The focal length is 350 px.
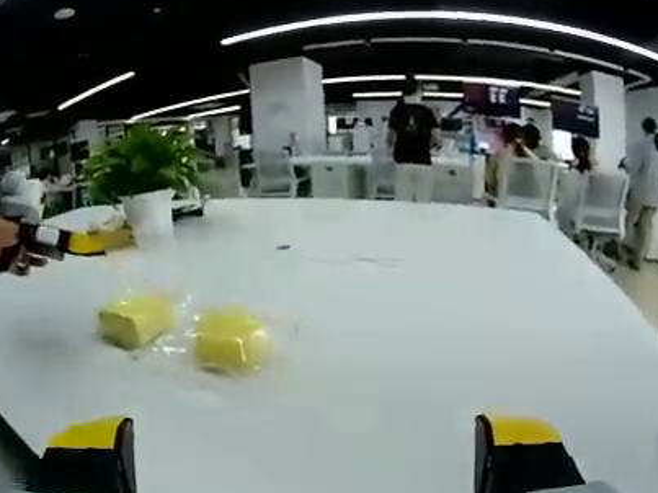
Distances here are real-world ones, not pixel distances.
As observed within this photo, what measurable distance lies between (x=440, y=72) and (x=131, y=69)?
532.1 cm

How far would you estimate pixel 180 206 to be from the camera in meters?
1.11

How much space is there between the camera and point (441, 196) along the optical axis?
3.03 m

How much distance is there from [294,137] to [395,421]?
5676 mm

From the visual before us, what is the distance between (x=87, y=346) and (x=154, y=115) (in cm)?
586.3

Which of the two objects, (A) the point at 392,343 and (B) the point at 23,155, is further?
(B) the point at 23,155

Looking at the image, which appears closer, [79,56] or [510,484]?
[510,484]

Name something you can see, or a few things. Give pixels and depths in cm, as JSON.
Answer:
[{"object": "white bench", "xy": [431, 358], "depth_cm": 34.7}, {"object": "potted plant", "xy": [146, 170], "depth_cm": 80.9}]

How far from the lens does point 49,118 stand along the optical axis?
13.601 ft

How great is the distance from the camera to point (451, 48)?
498.5 cm

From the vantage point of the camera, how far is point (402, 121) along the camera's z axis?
279.1 cm

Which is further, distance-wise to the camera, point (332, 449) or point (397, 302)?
point (397, 302)

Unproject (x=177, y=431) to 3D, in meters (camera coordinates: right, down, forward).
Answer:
(-0.130, 0.159, 0.246)

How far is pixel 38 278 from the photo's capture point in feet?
1.98

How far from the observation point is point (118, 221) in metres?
0.81

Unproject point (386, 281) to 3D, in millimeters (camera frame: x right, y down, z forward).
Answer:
(92, 56, 549)

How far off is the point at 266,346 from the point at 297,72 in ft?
19.14

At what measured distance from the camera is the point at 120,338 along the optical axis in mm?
375
